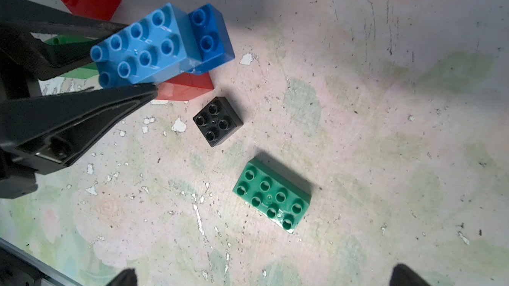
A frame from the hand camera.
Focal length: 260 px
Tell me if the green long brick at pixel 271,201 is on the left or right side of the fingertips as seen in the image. Right
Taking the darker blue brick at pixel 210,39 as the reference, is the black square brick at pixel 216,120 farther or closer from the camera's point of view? Farther
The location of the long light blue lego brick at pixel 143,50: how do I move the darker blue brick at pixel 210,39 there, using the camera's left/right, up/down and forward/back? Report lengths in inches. 1.5 inches to the left, then 0.4 inches down, then 0.5 inches back
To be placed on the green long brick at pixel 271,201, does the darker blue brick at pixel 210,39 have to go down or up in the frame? Down
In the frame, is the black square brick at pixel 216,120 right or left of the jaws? Left
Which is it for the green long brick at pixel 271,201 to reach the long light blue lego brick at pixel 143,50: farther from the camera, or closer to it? Closer
